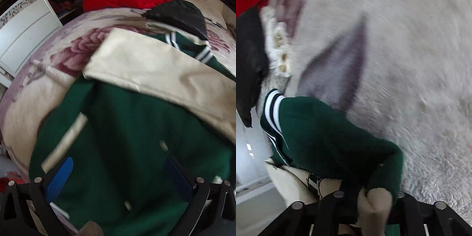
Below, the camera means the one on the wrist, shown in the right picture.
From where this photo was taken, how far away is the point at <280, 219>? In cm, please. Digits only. 5
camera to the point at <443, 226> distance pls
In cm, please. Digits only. 4
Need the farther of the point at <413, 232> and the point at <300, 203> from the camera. point at <300, 203>
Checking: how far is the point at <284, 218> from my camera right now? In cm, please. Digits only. 6
